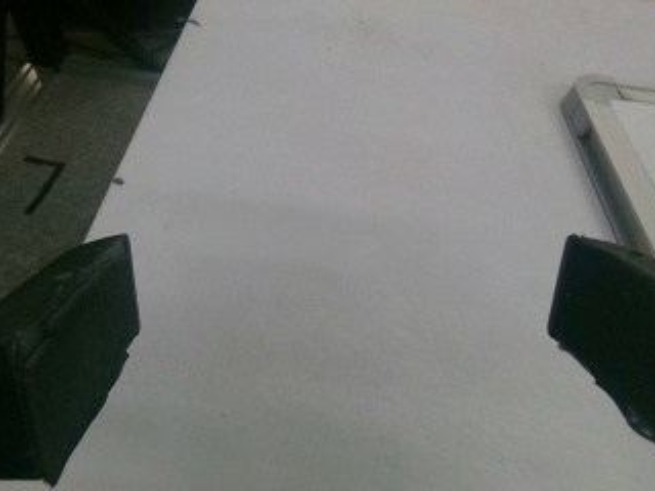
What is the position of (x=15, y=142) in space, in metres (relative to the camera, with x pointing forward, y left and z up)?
(1.061, 0.786, 0.261)

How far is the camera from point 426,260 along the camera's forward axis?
0.17 metres

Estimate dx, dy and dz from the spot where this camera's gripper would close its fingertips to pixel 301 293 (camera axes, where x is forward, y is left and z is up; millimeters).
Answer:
(44, 11, -15)

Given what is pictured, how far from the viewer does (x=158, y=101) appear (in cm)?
20.4

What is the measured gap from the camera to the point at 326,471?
12.4 centimetres

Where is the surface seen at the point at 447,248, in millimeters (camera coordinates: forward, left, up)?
(180, -47, -1)

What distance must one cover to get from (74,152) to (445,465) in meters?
1.20

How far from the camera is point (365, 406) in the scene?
137 mm

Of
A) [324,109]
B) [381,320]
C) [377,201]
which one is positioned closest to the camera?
[381,320]

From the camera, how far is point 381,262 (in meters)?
0.17

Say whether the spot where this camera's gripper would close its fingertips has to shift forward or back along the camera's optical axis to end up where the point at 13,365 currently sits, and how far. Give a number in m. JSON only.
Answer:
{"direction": "back", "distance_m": 0.057}

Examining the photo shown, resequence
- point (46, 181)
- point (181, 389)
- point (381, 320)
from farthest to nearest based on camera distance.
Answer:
point (46, 181), point (381, 320), point (181, 389)

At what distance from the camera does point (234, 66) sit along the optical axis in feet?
0.75

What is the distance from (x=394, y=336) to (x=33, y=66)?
4.923ft

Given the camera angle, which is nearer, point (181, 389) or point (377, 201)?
point (181, 389)

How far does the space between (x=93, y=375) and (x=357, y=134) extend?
0.17m

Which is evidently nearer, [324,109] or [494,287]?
[494,287]

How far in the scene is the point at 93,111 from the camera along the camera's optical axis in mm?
1170

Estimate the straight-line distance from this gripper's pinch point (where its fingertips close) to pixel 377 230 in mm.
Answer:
71

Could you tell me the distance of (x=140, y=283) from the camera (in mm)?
147

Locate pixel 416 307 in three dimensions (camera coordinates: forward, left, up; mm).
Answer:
(161, -32, -22)

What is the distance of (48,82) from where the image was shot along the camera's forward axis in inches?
47.58

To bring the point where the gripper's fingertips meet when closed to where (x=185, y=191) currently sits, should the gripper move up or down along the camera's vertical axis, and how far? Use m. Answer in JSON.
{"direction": "up", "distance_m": 0.024}

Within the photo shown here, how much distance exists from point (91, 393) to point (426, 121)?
200 millimetres

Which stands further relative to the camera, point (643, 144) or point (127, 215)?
point (643, 144)

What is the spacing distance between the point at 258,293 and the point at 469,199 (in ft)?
0.34

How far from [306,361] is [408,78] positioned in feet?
0.57
